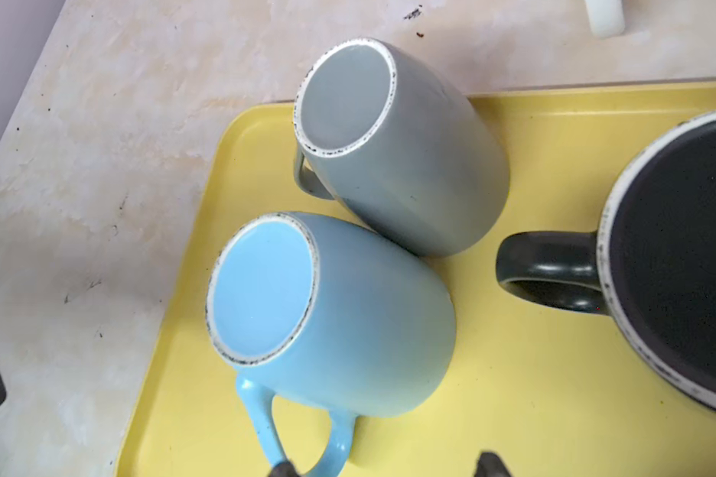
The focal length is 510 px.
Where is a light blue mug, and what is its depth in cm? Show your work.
Pixel: (330, 313)
Endpoints: (240, 396), (404, 250)
Span in the image = sqrt((404 - 240)**2 + (396 - 250)**2) = 220 px
True span ~ 8.9 cm
Depth = focal length * true span / span in the image = 510 * 8.9 / 220 = 20.6 cm
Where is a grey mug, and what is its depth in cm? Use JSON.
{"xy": [401, 154], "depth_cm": 20.8}
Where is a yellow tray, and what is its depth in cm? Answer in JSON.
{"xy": [605, 444], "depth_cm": 21.7}
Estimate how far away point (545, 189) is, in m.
0.267
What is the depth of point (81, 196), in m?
0.485
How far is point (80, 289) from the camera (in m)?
0.438
